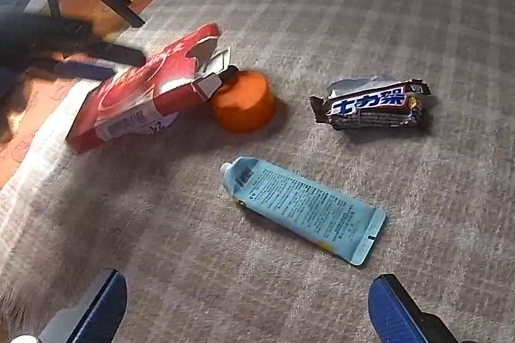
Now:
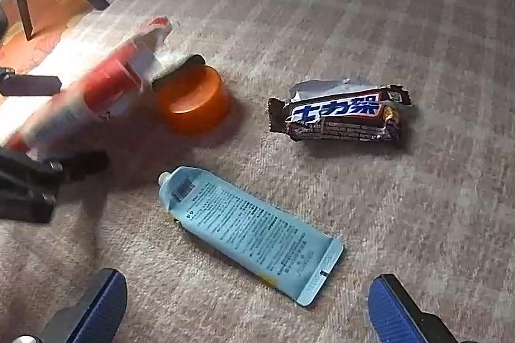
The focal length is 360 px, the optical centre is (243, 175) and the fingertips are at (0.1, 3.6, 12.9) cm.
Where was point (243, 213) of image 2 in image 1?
[298, 192]
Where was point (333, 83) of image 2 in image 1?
[363, 81]
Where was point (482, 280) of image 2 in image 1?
[504, 235]
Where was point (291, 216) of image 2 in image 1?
[339, 192]
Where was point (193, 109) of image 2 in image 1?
[246, 108]
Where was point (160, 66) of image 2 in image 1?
[208, 74]
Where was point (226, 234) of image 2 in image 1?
[285, 210]
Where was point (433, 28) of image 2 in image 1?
[443, 28]
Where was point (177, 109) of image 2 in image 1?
[232, 110]
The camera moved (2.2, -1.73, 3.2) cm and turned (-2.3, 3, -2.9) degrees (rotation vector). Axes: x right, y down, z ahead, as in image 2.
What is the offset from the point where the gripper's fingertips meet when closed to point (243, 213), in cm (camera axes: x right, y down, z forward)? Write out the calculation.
Same point in image 1: (298, 192)
Lens distortion: small
Without the rotation = (298, 192) rotated by (2.3, -3, 2.9) degrees = (278, 180)
Disparity in x = 278 - 243 = 35 px
Pixels from centre = 278 - 243 = 35 px
Depth = (focal length * move right - pixels from centre * move ahead) / disparity = (360 * 2.2 - 35 * 3.2) / 35 = (792 - 112) / 35 = 680 / 35 = 19.4 cm
Right of the camera = (x - centre x) * depth / focal length = (243 - 243) * 19.4 / 360 = 0.0 cm
Down from the camera = (y - centre y) * depth / focal length = (213 - 175) * 19.4 / 360 = 2.0 cm
From the fingertips = (right, down, depth) - fingertips = (0.0, 2.0, 19.4) - (0.1, 3.6, 12.9) = (-0.1, -1.6, 6.5) cm
Is that point where the fingertips would close? no
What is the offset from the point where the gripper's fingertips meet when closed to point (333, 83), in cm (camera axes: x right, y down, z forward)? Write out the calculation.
Same point in image 1: (363, 81)
Lens distortion: too large to triangulate
Depth ~ 22.4 cm
Right of the camera ~ 5.9 cm
Down from the camera ~ -6.0 cm
From the fingertips = (right, down, depth) - fingertips = (5.9, -6.0, 22.4) - (0.1, 3.6, 12.9) = (5.8, -9.6, 9.5) cm
Is that point where the fingertips would close? no
